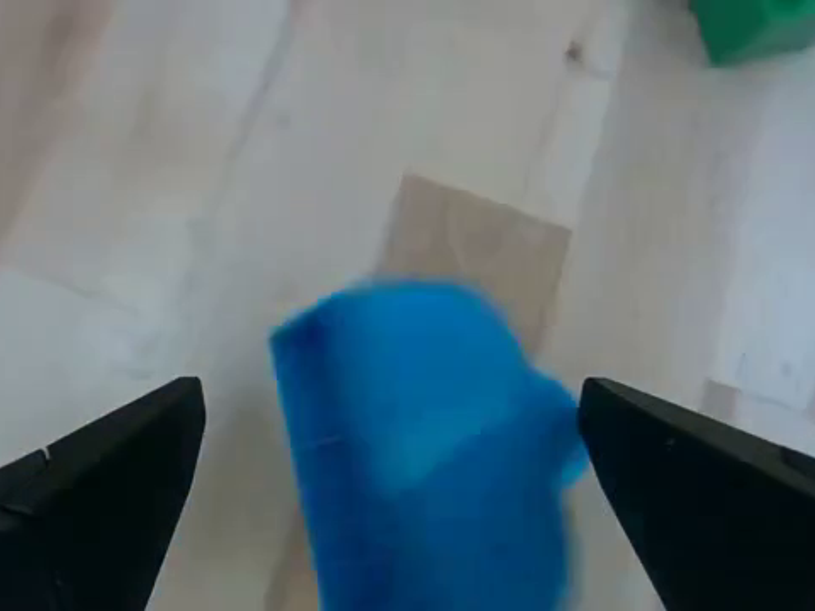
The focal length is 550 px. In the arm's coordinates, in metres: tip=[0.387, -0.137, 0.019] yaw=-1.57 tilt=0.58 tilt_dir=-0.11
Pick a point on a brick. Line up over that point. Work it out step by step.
Brick: pixel (421, 431)
Where the gripper would land: (398, 406)
Error right in the picture ≈ 0.004 m
Error up in the picture ≈ -0.005 m
Picture right, in the arm's axes = (cos(yaw), sin(yaw)) = (cos(-1.57), sin(-1.57)) = (0.001, -1.000)
Picture up, in the arm's axes = (-sin(yaw), cos(yaw)) = (1.000, 0.001)
Move = error right * picture right + error up * picture up = 0.004 * (0.001, -1.000) + (-0.005) * (1.000, 0.001) = (-0.005, -0.004) m
Goal = tip + move = (0.387, -0.137) + (-0.005, -0.004) = (0.382, -0.141) m
Distance to move = sqrt((-0.005)^2 + (-0.004)^2) = 0.006 m
Lined up before moving (within 0.02 m)? 0.006 < 0.02, so yes
